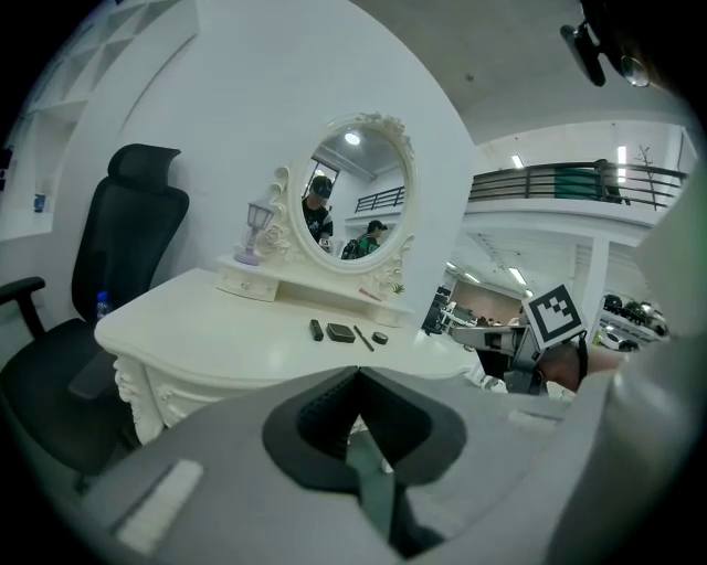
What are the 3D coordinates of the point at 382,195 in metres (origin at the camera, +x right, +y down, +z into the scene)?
(0.123, -0.390, 0.671)

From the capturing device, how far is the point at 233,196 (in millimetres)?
488

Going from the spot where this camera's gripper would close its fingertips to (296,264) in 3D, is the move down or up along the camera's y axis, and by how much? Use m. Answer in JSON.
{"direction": "up", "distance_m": 0.128}

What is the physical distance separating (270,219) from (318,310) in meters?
0.33

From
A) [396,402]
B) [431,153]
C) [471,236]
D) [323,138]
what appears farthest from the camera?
[471,236]

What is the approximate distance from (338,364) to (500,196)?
355.1cm

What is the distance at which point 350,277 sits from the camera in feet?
2.23

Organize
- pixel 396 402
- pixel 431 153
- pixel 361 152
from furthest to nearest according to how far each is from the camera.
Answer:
pixel 431 153 > pixel 361 152 > pixel 396 402

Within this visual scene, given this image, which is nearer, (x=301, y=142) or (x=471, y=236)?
(x=301, y=142)

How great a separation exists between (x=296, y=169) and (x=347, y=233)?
0.992ft

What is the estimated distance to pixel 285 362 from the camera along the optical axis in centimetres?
26.6

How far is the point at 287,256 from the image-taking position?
0.56 meters

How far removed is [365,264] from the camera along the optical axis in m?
0.68

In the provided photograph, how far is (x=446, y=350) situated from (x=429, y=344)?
92mm

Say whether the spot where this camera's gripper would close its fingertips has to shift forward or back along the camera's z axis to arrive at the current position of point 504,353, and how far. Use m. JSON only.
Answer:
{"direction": "forward", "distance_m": 0.063}

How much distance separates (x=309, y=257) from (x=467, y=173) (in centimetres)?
110.6

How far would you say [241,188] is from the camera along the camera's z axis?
487 millimetres

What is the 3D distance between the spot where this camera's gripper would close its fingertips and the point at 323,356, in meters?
0.25

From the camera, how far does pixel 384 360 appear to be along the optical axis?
402 millimetres

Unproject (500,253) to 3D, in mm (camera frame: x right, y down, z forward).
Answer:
(3429, -749, 3142)

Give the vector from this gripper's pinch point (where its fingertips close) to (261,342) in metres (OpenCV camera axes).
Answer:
(-0.187, 0.058, 0.177)

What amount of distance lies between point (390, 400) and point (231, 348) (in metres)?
0.28

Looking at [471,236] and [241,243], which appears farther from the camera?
[471,236]

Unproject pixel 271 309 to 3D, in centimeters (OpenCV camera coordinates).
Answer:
(-23.1, 6.8, 43.2)

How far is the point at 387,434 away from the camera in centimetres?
7.4

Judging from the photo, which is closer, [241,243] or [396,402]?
[396,402]

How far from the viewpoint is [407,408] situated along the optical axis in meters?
0.06
